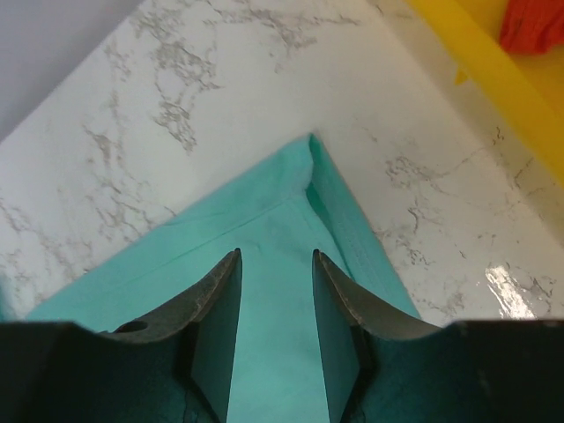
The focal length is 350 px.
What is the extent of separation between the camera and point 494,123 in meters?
0.179

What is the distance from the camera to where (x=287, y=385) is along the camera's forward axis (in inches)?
8.83

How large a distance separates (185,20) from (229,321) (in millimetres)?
244

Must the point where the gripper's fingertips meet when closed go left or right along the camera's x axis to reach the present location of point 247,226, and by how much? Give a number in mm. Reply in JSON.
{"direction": "left", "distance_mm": 21}

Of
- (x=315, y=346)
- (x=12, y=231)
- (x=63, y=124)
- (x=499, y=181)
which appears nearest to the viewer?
(x=499, y=181)

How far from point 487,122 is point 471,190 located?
37 mm

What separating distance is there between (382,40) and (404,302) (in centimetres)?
15.4

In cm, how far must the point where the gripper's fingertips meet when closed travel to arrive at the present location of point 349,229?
7.5

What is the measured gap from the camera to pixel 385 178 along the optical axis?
0.660 ft

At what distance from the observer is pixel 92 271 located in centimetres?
30.1

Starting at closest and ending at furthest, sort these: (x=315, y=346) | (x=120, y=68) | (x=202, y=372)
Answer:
(x=202, y=372)
(x=315, y=346)
(x=120, y=68)

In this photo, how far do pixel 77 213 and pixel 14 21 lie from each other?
0.157 meters

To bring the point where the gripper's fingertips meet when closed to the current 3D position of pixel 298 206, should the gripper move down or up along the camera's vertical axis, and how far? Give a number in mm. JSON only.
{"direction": "up", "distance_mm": 24}

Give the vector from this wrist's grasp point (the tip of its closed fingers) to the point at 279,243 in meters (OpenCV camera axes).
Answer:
(0.001, 0.000, 0.079)

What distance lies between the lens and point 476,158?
0.182m

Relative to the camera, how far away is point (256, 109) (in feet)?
0.778

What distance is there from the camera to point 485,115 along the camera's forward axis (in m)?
0.180

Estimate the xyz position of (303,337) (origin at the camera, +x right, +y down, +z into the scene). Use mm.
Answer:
(15, 80, 221)

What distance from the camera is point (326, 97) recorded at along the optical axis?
217 millimetres

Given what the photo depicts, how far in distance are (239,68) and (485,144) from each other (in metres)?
0.165

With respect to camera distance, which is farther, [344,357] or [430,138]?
[430,138]

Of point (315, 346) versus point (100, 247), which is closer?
point (315, 346)

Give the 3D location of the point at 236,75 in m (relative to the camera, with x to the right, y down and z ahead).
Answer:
(-0.031, -0.097, 0.244)

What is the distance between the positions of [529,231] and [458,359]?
17.5cm

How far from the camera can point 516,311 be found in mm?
174

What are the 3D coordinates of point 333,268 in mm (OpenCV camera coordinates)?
(19, 20, 121)

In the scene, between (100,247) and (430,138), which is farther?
(100,247)
